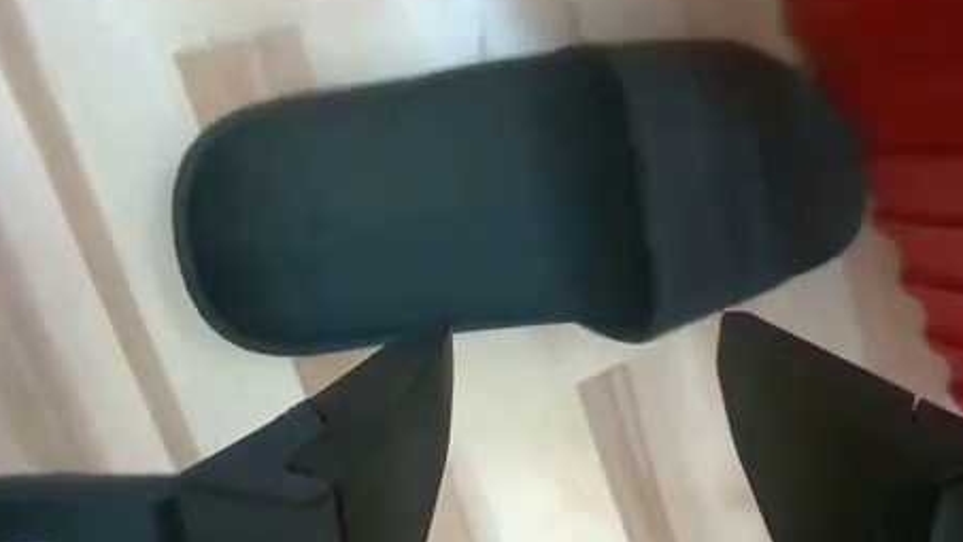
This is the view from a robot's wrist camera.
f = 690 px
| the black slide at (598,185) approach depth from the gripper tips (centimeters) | 8.9 |
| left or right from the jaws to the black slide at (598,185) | right |
